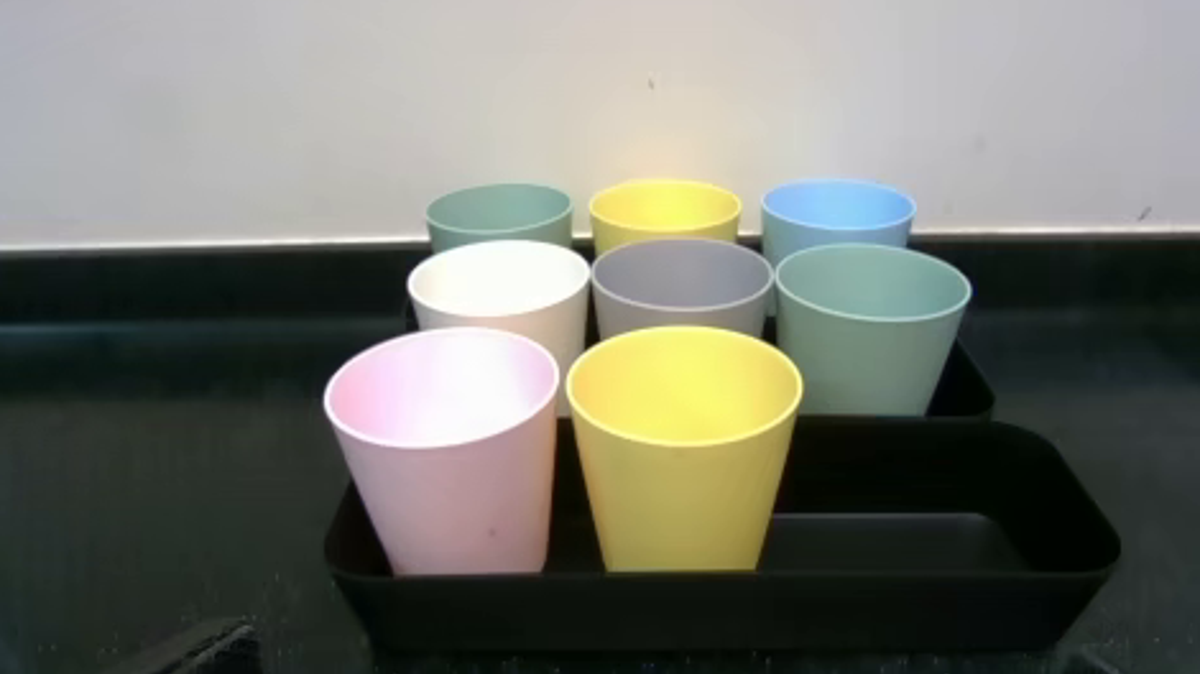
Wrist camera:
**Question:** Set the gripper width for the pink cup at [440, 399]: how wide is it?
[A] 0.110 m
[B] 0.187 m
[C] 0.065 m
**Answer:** C

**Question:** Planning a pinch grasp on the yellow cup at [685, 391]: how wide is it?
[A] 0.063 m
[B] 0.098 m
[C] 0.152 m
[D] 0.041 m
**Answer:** A

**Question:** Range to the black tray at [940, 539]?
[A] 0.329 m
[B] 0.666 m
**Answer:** A

